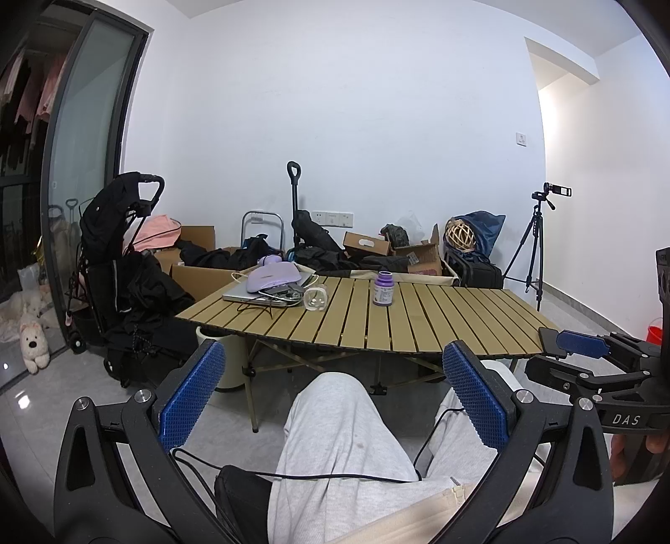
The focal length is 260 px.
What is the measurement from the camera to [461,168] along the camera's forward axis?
1.280m

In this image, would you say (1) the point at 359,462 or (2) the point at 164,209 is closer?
(1) the point at 359,462

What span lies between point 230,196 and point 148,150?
33.19 inches

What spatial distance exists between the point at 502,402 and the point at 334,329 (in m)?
0.596

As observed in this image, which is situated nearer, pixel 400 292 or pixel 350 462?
pixel 350 462

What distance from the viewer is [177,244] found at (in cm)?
156.0

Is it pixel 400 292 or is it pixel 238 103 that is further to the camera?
pixel 238 103

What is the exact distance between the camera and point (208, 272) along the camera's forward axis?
1066 millimetres

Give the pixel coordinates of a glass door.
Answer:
(80, 168)

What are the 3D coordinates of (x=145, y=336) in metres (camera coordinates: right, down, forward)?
(-0.771, 0.279, 0.820)

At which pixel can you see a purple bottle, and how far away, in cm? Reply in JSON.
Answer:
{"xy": [383, 289], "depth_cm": 76.5}

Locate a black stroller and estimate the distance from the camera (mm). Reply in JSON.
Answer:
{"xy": [126, 268], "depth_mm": 926}

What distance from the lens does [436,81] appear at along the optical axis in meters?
1.226

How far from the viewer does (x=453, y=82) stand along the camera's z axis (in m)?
1.186

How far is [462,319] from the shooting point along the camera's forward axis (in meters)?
0.698

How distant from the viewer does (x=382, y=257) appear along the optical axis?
1144 mm

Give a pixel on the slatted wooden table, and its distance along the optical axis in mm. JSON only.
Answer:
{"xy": [440, 318], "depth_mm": 713}

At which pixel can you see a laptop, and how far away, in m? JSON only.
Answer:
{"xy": [251, 296], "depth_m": 0.766}

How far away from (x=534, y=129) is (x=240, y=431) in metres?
2.146

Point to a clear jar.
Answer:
[315, 296]

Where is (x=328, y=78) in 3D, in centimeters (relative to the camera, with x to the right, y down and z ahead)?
(-3.7, -134.2, 147.3)

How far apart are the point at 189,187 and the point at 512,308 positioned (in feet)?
7.400

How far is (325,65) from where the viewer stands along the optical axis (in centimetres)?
145.5
